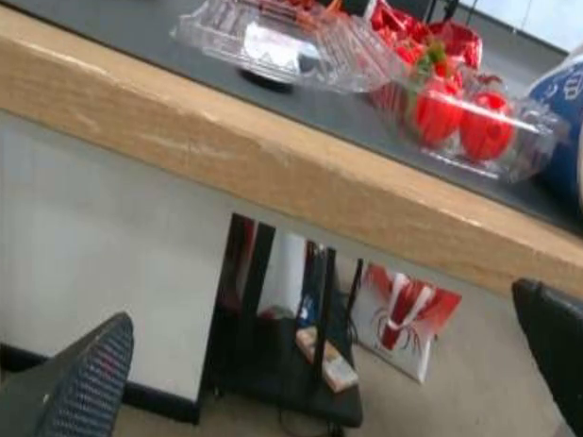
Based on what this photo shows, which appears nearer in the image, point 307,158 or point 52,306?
point 307,158

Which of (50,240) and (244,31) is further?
(50,240)

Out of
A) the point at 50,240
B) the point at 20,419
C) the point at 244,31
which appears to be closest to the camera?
the point at 20,419

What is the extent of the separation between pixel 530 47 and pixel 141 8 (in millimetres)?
2992

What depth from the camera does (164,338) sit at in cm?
95.7

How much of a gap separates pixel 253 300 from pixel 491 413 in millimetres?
889

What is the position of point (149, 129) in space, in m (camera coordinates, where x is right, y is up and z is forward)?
(-0.054, 0.025, 0.175)

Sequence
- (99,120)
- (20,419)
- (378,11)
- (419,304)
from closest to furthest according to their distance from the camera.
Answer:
(20,419)
(99,120)
(378,11)
(419,304)

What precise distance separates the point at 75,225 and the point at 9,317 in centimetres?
23.3

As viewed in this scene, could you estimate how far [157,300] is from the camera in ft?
3.05

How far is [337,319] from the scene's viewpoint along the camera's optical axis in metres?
1.41

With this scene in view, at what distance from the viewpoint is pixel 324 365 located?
1.18 m

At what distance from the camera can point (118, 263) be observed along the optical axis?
35.44 inches

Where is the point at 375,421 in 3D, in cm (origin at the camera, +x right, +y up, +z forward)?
(23.4, -42.2, 124.0)

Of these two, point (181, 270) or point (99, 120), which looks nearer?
point (99, 120)

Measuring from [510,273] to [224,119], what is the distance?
127mm

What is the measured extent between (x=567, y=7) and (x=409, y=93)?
105.65 inches

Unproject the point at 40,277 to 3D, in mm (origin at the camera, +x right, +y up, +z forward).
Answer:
(-505, -90, 902)

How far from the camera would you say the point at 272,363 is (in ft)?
3.78

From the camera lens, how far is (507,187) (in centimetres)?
23.8

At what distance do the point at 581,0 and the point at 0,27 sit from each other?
9.314ft

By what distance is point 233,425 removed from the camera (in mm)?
1059

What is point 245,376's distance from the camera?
3.581ft
